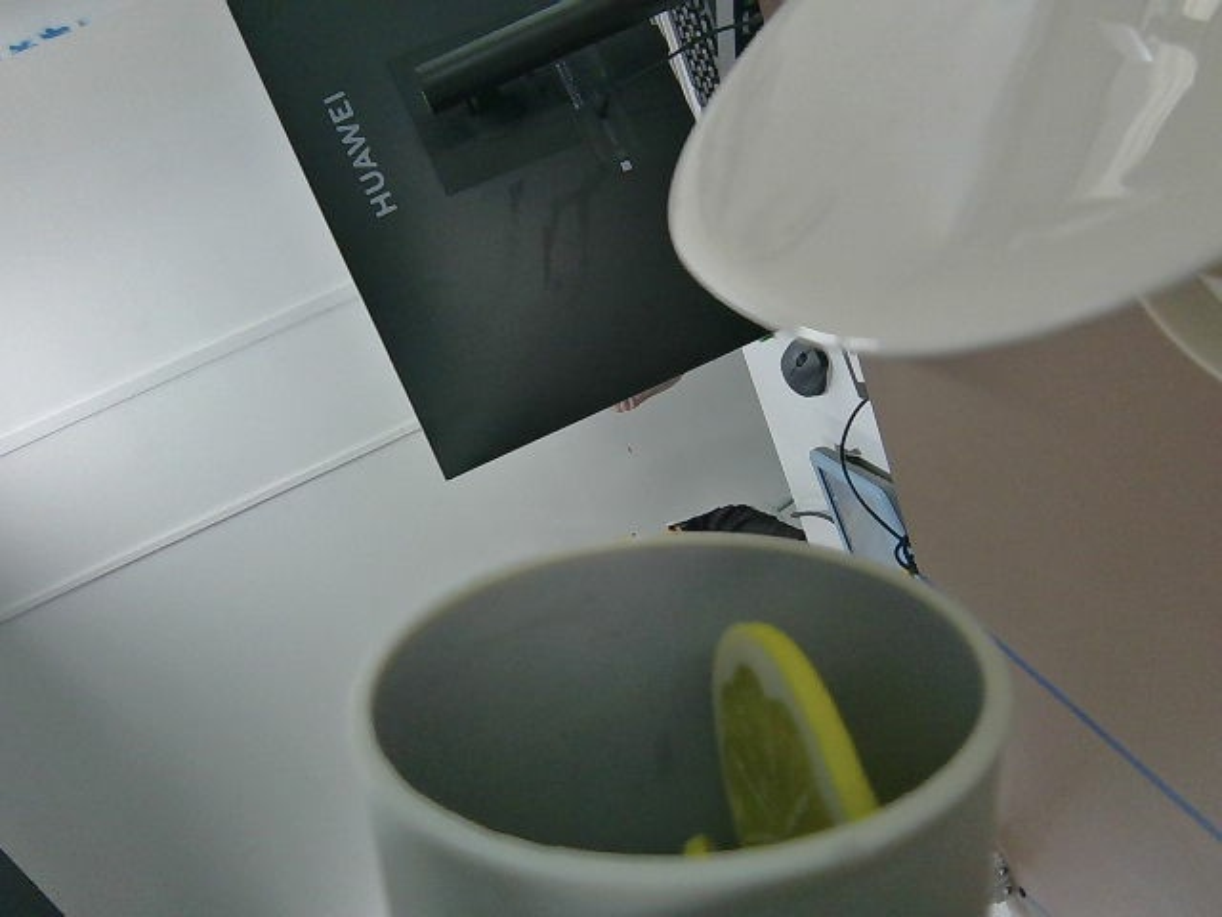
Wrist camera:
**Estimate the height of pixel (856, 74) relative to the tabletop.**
19.9cm

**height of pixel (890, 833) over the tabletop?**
24.9cm

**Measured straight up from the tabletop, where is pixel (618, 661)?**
26.9cm

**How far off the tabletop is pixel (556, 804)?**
28.9cm

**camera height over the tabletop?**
26.5cm

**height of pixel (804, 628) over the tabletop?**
23.9cm

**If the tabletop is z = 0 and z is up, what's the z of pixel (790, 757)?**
25.2cm

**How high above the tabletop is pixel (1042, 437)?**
0.0cm

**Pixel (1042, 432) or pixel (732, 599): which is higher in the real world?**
pixel (732, 599)

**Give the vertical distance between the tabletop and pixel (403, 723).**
30.1cm

